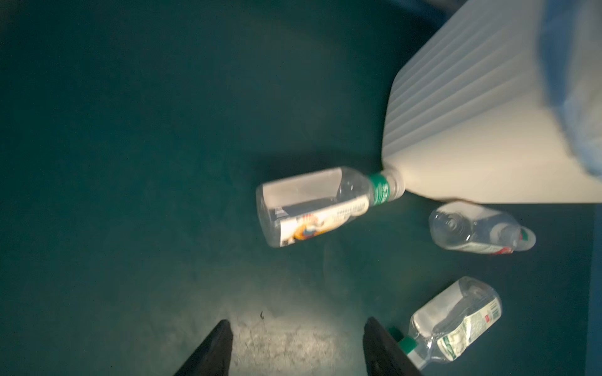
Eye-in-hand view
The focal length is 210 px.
### Camera-relative depth: does the red-and-green-labelled bottle at (478, 227) move closer or farther to get to the cream bin at (472, 129)?
1) closer 2) farther
1

### Should the red-and-green-labelled bottle at (478, 227) be moved right or left so that it lands in the horizontal middle of the photo?
1) left 2) right
1

### With a forward move of 7 cm, do the fingertips end up beyond where they'd be level with the green-necked bottle at (326, 205)?
1) No 2) Yes
1

### To bring the green-necked bottle at (326, 205) to the red-and-green-labelled bottle at (478, 227), should the robot move it toward the left or the right side of the image?
1) left 2) right
2

